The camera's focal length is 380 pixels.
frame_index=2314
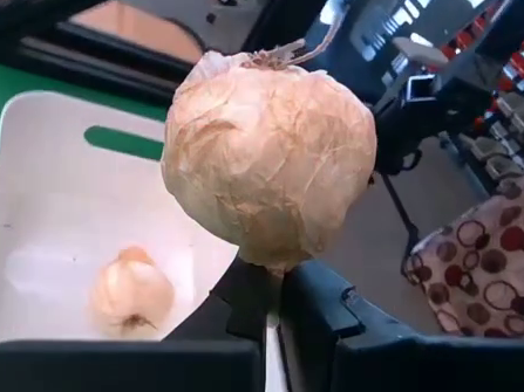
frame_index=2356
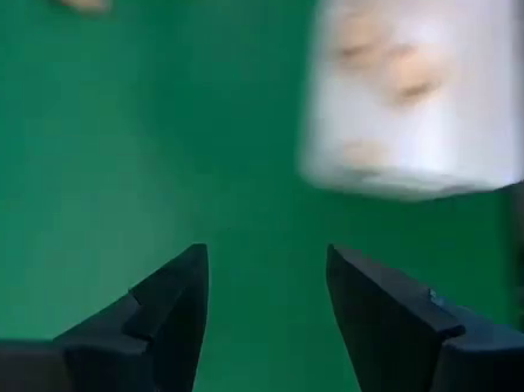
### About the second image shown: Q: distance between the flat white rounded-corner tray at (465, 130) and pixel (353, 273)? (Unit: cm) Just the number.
25.0

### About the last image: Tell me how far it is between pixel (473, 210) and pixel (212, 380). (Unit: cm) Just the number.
26.4

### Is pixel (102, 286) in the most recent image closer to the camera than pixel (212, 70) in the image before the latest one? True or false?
False.

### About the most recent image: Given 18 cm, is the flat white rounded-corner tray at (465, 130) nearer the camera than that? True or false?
False.

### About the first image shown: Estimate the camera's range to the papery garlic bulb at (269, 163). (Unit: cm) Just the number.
7.6

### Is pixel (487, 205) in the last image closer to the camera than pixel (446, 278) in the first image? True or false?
True.

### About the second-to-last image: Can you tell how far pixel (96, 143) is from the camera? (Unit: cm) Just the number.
23.5

